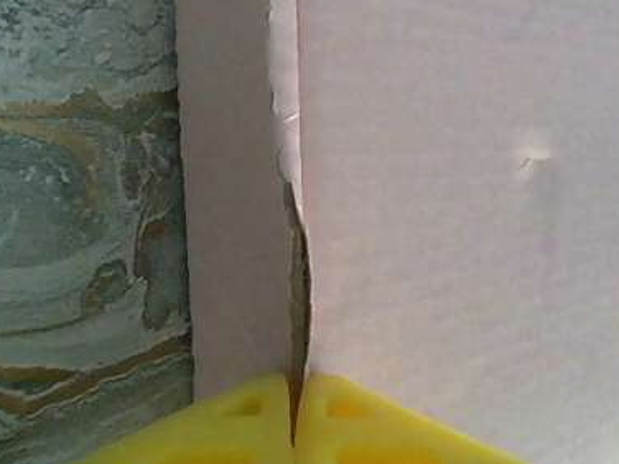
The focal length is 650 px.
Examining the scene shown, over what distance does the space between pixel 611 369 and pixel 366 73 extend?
0.317 feet

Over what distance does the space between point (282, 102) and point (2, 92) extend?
40 millimetres

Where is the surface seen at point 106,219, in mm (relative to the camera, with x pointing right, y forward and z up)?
(-33, 102, 2)

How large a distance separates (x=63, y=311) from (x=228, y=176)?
32 mm

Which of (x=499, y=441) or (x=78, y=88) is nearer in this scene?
(x=78, y=88)

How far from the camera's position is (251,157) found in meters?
0.090

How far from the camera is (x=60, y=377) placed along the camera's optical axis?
0.320 ft

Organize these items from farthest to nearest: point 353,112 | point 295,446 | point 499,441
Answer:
point 499,441, point 353,112, point 295,446

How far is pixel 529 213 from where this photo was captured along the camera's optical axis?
0.404 feet

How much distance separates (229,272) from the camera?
98 mm

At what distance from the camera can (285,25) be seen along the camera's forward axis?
0.274 ft

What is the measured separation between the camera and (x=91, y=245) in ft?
0.329

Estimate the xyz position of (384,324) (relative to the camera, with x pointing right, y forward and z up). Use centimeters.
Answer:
(1.1, 10.0, -1.4)

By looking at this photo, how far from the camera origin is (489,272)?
116mm

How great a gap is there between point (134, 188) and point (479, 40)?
0.209 feet

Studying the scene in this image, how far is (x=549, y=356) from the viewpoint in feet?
0.429

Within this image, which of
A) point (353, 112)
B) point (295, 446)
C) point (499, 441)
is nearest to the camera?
point (295, 446)

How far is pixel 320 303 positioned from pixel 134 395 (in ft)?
0.126

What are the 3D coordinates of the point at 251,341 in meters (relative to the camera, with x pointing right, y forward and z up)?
(-0.009, 0.096, -0.016)

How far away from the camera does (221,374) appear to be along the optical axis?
0.345 ft

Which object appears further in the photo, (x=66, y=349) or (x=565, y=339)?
(x=565, y=339)

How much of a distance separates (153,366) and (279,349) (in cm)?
3.1

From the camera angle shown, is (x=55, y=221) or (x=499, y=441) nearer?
(x=55, y=221)
